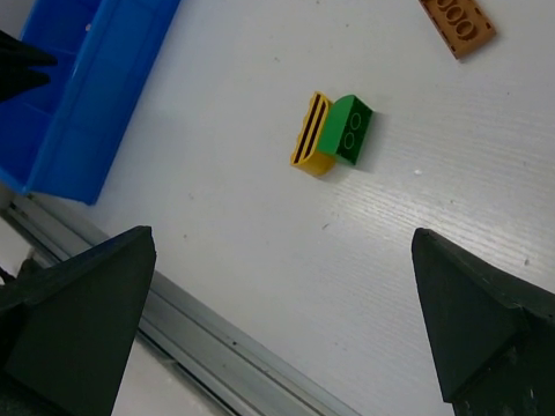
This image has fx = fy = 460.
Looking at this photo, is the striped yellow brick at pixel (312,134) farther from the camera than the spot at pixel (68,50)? No
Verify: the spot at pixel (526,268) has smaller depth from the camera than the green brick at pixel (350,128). Yes
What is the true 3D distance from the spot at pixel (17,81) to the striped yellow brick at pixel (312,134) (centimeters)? 34.9
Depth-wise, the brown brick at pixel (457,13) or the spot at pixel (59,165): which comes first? brown brick at pixel (457,13)
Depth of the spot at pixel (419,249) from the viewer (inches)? 5.6
